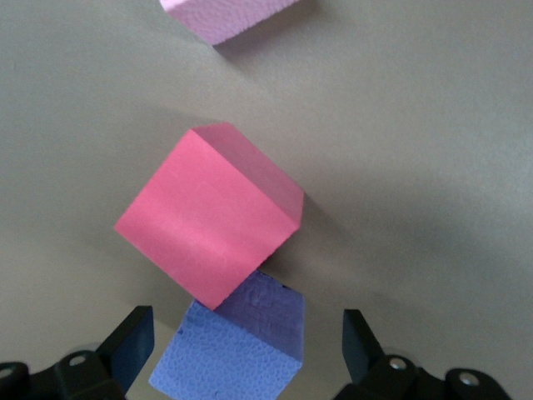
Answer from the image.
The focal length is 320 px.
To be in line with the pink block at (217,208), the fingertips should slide 1.1 cm left.
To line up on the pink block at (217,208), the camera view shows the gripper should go up.
